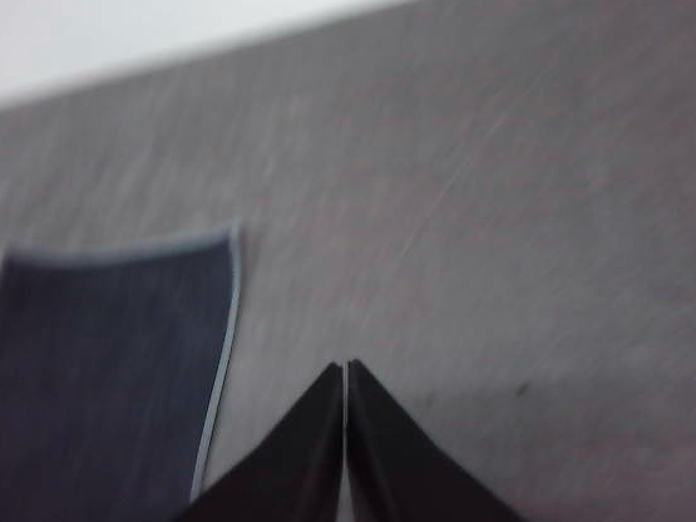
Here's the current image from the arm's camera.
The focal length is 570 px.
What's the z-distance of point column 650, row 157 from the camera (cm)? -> Point column 650, row 157 sits about 42.2 cm away.
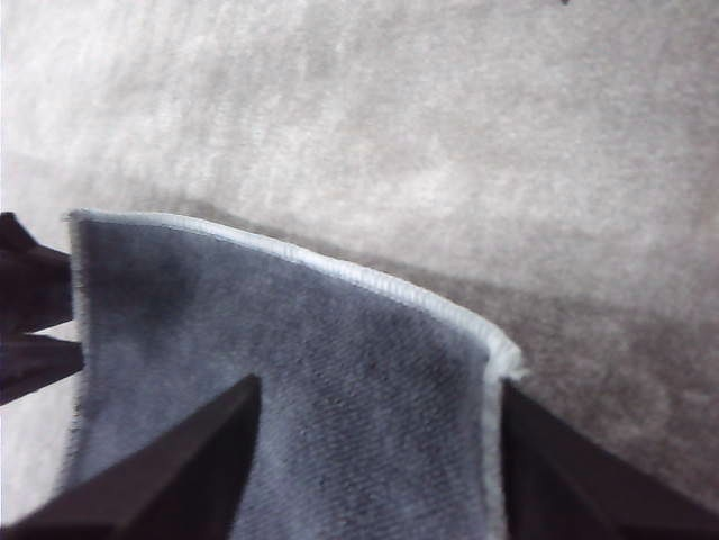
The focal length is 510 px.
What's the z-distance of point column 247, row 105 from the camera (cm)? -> Point column 247, row 105 sits about 22.4 cm away.
